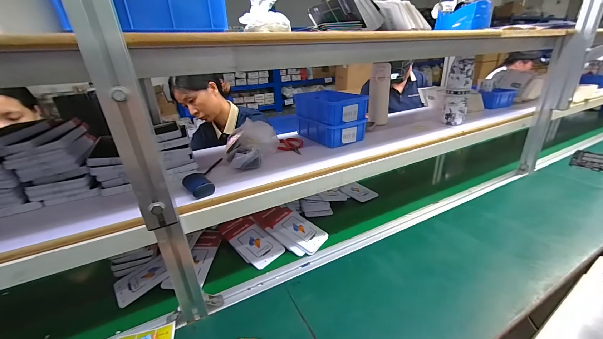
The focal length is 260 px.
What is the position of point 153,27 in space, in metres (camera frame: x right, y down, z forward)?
(-0.184, -0.177, 0.324)

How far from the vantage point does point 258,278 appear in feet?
1.935

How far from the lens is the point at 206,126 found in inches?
45.91

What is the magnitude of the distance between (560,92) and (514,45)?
58.43 inches

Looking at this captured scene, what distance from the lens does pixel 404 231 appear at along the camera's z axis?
69.8 centimetres

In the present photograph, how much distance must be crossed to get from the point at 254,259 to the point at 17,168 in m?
0.462

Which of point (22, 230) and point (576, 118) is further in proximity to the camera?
point (576, 118)

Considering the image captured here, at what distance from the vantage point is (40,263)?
0.372 m

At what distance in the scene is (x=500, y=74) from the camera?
43.93 inches

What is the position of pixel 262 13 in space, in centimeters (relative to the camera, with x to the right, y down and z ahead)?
(-6.7, -26.8, 44.6)

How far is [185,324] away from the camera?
490mm

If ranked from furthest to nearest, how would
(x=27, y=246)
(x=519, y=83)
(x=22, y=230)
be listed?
(x=519, y=83), (x=22, y=230), (x=27, y=246)

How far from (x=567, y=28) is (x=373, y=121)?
64.8 centimetres

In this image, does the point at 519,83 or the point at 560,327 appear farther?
the point at 519,83

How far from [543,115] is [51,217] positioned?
1435 millimetres

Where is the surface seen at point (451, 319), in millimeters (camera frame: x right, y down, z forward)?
(277, 278, 482)

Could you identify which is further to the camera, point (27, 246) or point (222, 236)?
point (222, 236)

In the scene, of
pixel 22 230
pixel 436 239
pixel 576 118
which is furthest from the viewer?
pixel 576 118

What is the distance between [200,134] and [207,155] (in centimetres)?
63.0

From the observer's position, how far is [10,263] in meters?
0.355

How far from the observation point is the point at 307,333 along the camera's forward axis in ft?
1.507

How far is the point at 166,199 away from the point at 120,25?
0.700 ft

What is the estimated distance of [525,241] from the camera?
2.175ft
